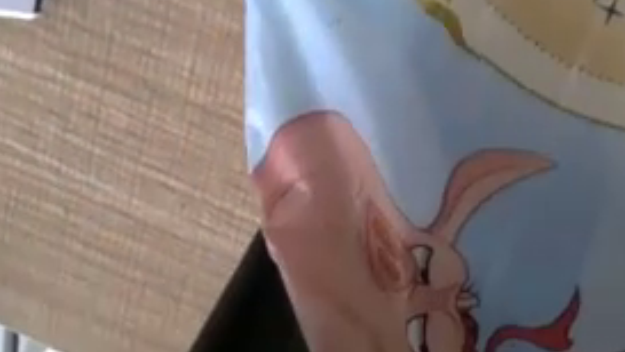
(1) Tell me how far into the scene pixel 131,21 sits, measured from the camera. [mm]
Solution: 197 mm
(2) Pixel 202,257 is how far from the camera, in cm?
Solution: 20.4 cm
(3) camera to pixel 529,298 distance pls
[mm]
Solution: 73 mm
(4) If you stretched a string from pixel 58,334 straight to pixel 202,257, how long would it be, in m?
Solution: 0.056 m
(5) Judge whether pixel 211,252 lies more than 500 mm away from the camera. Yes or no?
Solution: no
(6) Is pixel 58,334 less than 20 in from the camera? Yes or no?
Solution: yes
